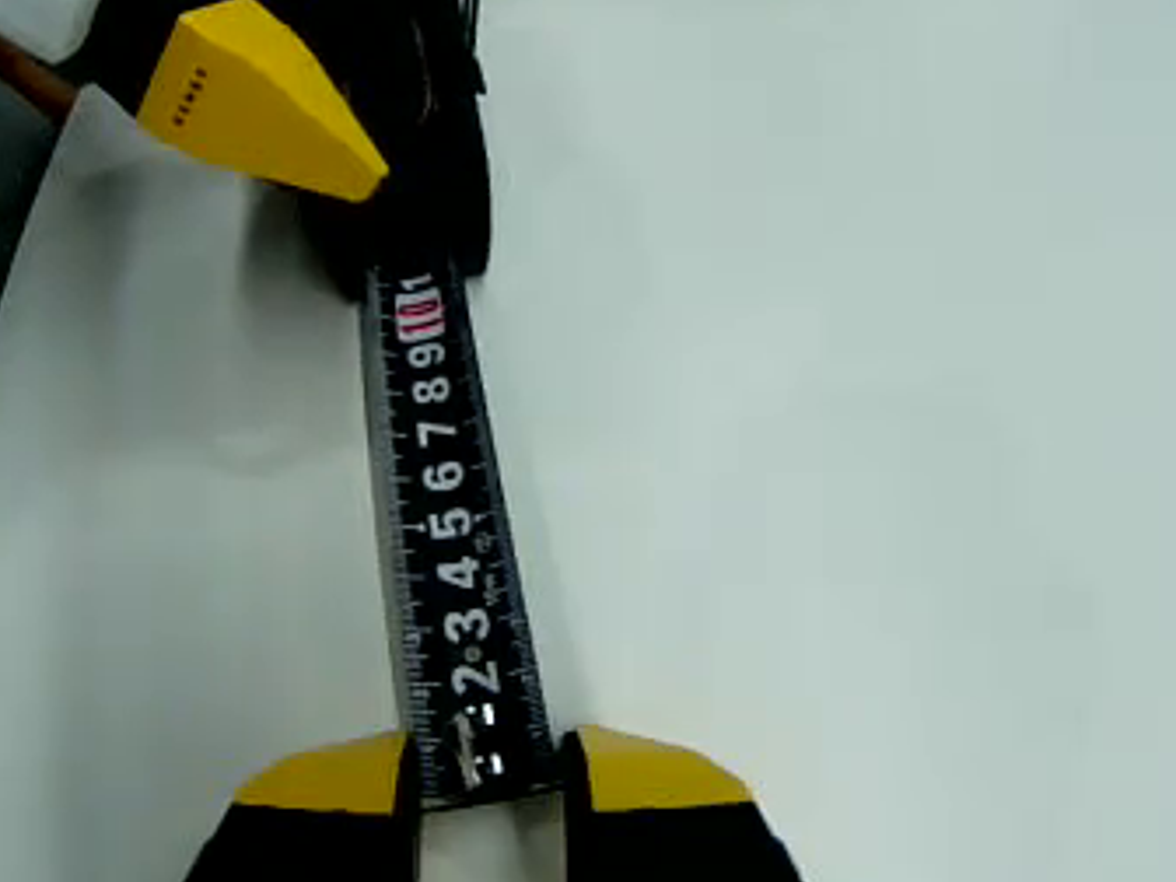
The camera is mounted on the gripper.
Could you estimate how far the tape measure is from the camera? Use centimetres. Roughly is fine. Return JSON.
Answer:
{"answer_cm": 12}
